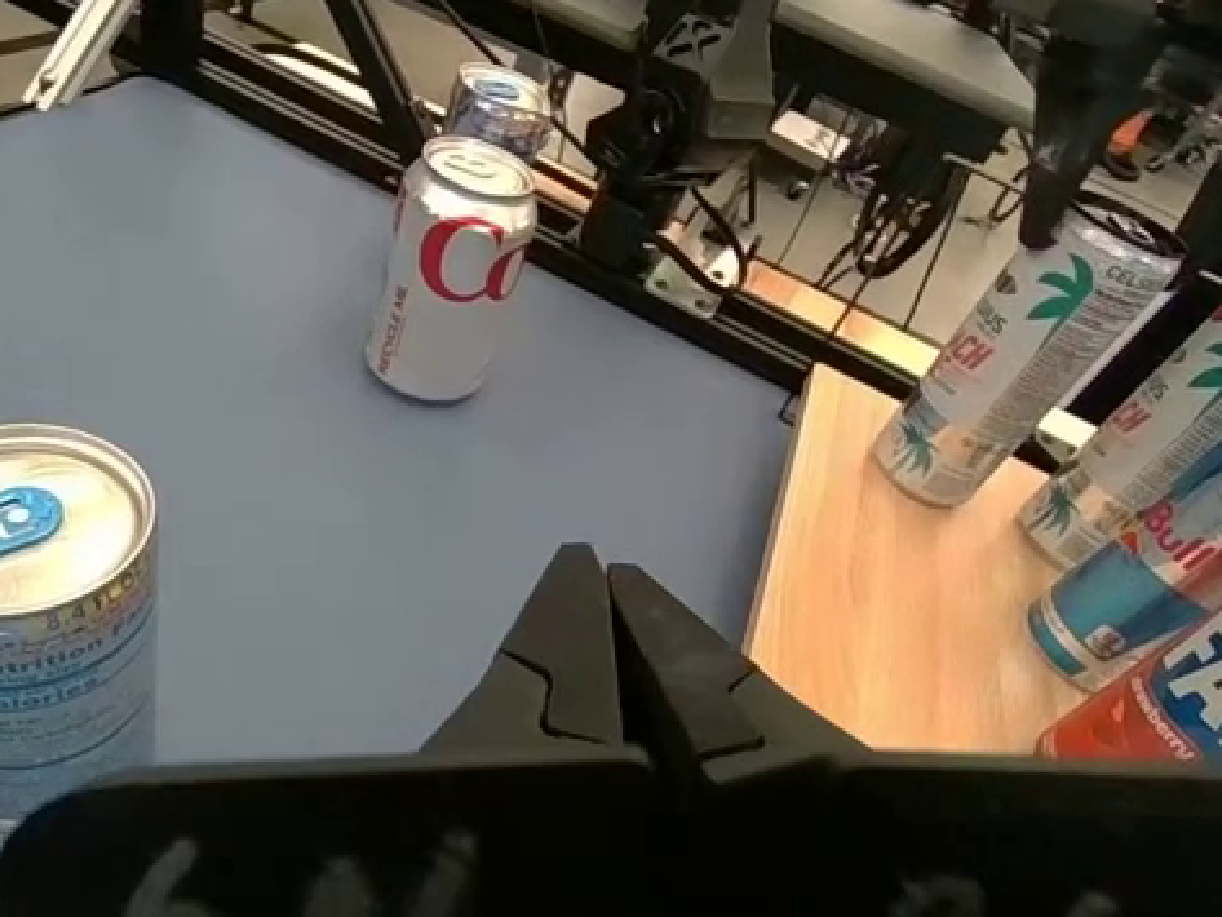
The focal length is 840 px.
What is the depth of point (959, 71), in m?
0.859
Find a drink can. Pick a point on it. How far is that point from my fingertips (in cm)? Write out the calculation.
Where the fingertips would meet: pixel (613, 598), depth ≈ 10.9 cm
Drink can: pixel (466, 182), depth ≈ 37.1 cm
Ahead = object depth - fingertip depth = 37.1 - 10.9 = 26.2 cm
Right of the fingertips ≈ -3.9 cm
Down from the fingertips ≈ -14.0 cm
Distance = √(ahead² + right² + down²) = √(26.2² + (-3.9)² + (-14.0)²) = 30.0 cm
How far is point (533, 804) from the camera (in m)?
0.036
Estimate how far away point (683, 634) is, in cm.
8.2
